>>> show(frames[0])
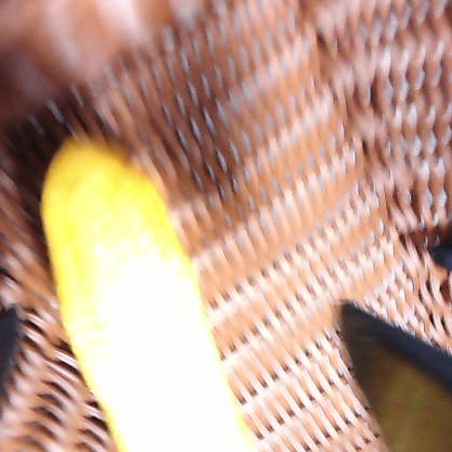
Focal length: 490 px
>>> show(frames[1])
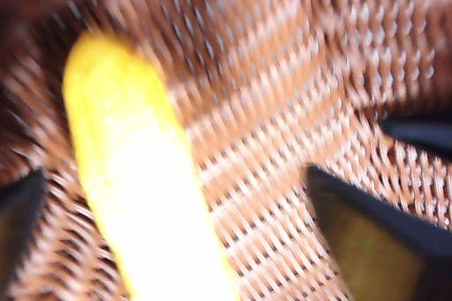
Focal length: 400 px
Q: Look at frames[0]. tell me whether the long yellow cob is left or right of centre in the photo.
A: left
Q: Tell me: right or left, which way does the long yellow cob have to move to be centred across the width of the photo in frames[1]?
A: right
